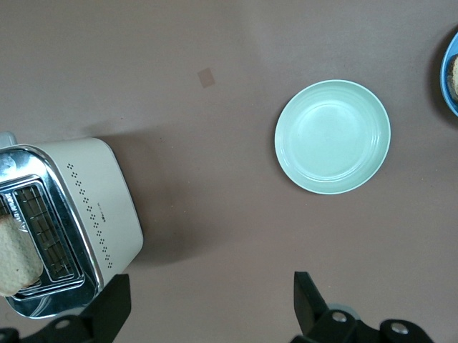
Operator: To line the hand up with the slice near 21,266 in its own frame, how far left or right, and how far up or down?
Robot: 27.9 centimetres to the left / 8.3 centimetres down
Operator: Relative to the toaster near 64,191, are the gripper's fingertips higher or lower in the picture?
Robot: Lower
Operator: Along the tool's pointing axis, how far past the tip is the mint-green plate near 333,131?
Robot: 34.3 centimetres
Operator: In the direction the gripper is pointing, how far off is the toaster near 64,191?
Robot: 20.5 centimetres
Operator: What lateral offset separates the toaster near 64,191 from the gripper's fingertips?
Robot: 21.2 centimetres to the left
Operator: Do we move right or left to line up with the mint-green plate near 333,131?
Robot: Right
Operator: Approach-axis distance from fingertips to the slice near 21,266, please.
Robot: 20.9 centimetres
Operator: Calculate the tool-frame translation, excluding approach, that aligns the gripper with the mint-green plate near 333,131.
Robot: 19.2 centimetres to the right / 10.9 centimetres up
